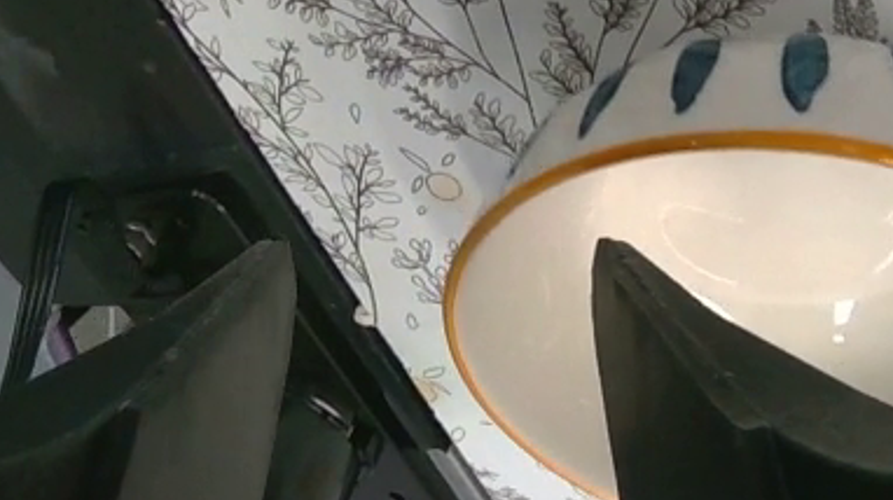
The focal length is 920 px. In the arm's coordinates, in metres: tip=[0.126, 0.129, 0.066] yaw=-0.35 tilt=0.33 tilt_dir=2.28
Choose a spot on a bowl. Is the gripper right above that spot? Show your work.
Bowl: pixel (847, 195)
Where the gripper would land: (522, 66)
Error right in the image ≈ 0.069 m
Error up in the image ≈ -0.018 m
Image right, in the arm's axes = (cos(yaw), sin(yaw)) = (cos(-0.35), sin(-0.35)) = (0.939, -0.343)
Image up, in the arm's axes = (-sin(yaw), cos(yaw)) = (0.343, 0.939)
Move = error right * image right + error up * image up = 0.069 * (0.939, -0.343) + (-0.018) * (0.343, 0.939) = (0.059, -0.041) m
New position = tip + move = (0.126, 0.129) + (0.059, -0.041) = (0.185, 0.088) m
Distance to move = sqrt(0.059^2 + (-0.041)^2) = 0.072 m
Lined up (within 0.02 m)? 0.072 >= 0.02, so no
